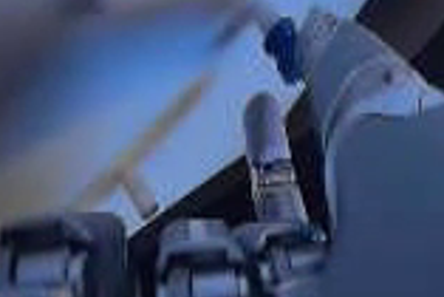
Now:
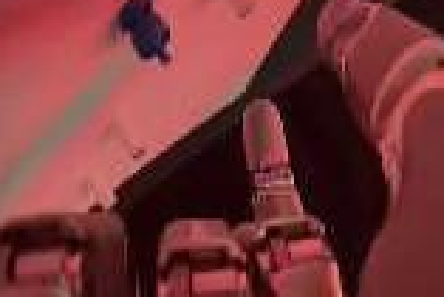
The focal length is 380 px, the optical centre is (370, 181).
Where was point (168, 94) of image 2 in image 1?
[189, 137]
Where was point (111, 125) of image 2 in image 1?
[119, 174]
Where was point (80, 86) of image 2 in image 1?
[72, 132]
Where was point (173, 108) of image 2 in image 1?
[197, 151]
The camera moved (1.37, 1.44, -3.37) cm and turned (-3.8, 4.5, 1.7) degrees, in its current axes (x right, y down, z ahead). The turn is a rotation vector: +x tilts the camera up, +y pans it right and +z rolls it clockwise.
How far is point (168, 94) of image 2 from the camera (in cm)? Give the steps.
Match in image 1: (189, 137)
Lens distortion: too large to triangulate
Estimated depth: about 19.9 cm
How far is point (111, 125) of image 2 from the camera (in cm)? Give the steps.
Match in image 1: (119, 174)
Lens distortion: too large to triangulate
Estimated depth: about 16.3 cm
